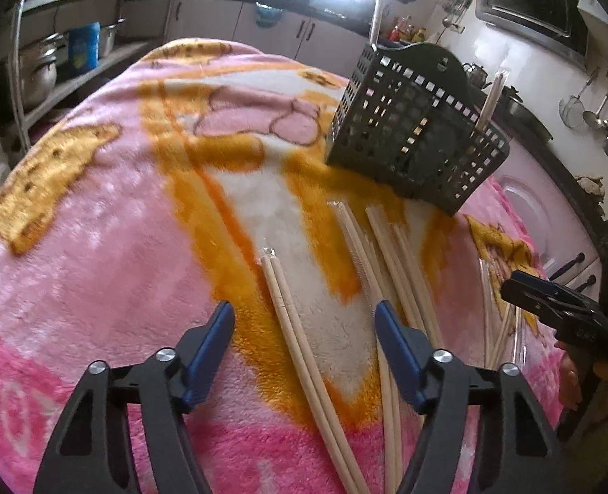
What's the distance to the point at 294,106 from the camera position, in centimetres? 28.9 centimetres
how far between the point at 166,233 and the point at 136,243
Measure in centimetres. 2.0 centimetres
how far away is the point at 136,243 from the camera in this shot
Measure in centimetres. 12.5 centimetres
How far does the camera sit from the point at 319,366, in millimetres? 122 millimetres
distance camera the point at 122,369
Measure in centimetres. 6.4 centimetres
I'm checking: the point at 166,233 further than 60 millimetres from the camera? yes
